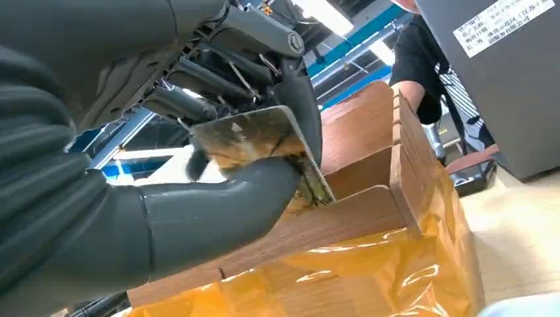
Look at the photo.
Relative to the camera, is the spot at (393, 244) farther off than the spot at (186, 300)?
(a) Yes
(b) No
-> b
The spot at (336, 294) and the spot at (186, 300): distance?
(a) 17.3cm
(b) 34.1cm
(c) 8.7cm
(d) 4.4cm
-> c
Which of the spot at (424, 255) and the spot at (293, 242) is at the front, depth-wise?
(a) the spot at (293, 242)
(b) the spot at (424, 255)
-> b
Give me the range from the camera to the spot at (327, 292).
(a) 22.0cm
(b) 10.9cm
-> b
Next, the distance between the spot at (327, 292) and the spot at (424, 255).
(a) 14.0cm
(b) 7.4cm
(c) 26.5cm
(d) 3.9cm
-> d
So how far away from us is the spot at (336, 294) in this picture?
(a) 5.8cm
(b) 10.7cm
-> b
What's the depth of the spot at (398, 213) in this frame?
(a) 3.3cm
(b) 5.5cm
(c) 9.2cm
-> c
